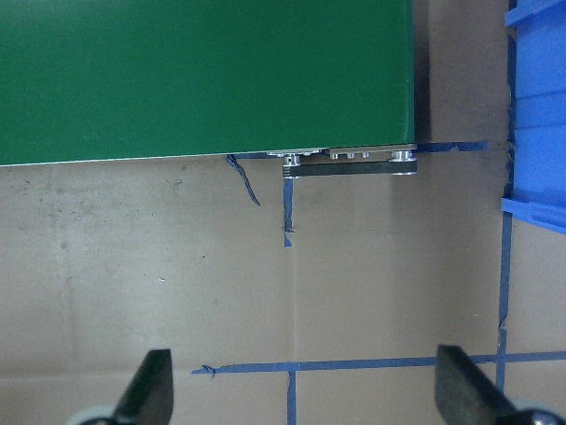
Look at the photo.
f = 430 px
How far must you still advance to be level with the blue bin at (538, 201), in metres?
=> 0.253 metres.
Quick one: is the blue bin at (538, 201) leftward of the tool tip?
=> No.
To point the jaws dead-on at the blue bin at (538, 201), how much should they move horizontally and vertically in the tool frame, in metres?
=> 0.243 metres to the right; 0.035 metres up.
